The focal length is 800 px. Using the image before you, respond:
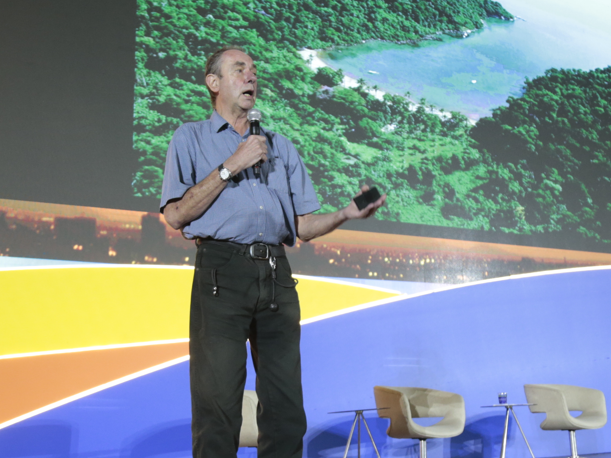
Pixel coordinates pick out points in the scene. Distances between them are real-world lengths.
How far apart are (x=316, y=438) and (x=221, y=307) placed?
11.1 feet

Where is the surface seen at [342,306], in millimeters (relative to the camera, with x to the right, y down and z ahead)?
(250, 523, 5453)

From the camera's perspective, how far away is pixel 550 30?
682 cm

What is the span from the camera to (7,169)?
14.7 feet

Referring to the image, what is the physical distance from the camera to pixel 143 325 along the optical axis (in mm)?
4783

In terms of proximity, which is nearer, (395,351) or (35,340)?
(35,340)

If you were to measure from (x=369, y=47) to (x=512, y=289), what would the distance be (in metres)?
2.16

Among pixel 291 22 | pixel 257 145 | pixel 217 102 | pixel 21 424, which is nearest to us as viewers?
pixel 257 145

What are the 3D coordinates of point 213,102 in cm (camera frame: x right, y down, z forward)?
(-28, -39, 245)

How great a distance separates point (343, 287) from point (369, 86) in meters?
1.45

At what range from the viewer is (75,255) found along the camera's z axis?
4620mm

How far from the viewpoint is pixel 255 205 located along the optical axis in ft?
7.61

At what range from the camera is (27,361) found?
4431mm

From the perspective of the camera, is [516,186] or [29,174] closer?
[29,174]

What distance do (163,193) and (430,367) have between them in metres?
3.86

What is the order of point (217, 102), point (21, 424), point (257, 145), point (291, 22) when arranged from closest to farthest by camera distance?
1. point (257, 145)
2. point (217, 102)
3. point (21, 424)
4. point (291, 22)

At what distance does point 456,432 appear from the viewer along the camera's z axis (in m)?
5.05

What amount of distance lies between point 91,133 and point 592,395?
401cm

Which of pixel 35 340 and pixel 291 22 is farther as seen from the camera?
pixel 291 22

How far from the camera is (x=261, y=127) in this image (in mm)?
2337

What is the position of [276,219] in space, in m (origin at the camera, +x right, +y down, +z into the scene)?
(-0.09, -0.03, 2.37)

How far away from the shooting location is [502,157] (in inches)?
249

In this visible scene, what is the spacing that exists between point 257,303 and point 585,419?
4.29 m
